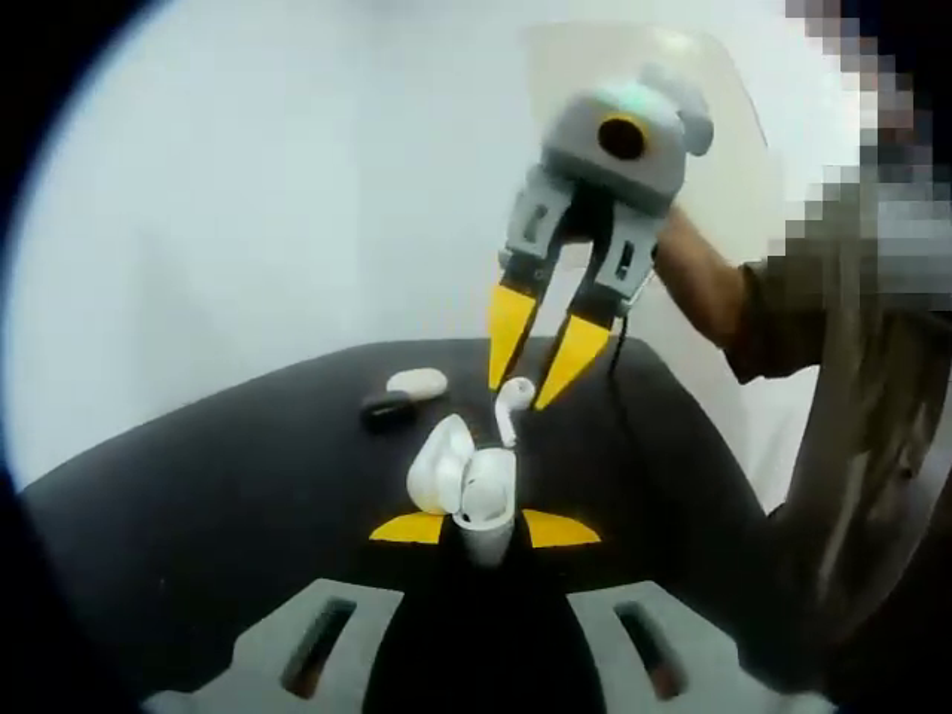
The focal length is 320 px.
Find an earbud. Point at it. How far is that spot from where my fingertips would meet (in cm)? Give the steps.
Where the fingertips would meet: pixel (479, 486), depth ~ 12.4 cm
Earbud: pixel (513, 397), depth ~ 14.1 cm
Ahead = object depth - fingertip depth = 14.1 - 12.4 = 1.7 cm
Right of the fingertips ~ 1.5 cm
Down from the fingertips ~ -3.6 cm
Total distance = sqrt(ahead**2 + right**2 + down**2) = sqrt(1.7**2 + 1.5**2 + (-3.6)**2) = 4.3 cm
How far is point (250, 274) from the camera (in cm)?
48.1
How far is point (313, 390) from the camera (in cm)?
38.8
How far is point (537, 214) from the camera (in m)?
0.151
